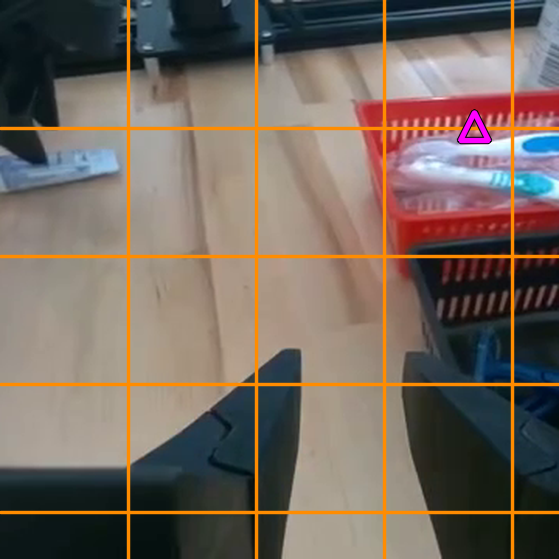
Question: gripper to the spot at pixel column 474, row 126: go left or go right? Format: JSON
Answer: {"result": "right"}

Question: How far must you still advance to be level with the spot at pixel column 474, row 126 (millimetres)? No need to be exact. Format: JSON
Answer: {"result_mm": 247}

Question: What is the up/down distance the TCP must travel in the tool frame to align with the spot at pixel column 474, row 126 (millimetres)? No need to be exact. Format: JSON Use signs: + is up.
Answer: {"up_mm": 36}

